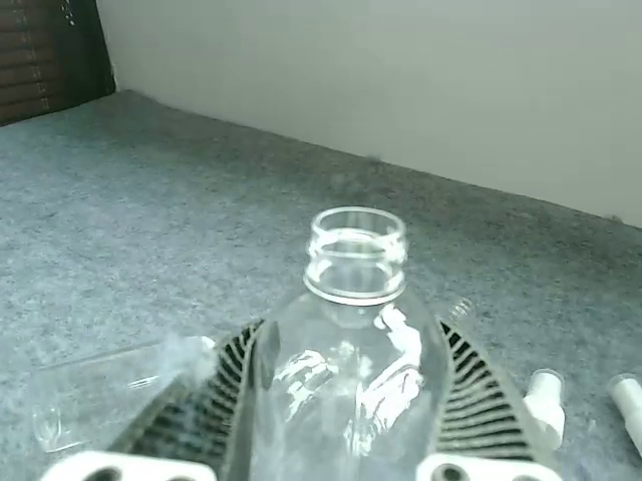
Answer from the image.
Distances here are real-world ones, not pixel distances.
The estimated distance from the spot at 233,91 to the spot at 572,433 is 53 centimeters.
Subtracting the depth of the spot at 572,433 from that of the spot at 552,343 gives 5 centimeters.
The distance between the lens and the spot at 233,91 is 59 centimeters.
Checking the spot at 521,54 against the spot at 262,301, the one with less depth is the spot at 262,301.
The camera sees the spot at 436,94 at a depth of 45 centimeters.
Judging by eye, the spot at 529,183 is 44 centimeters from the camera.
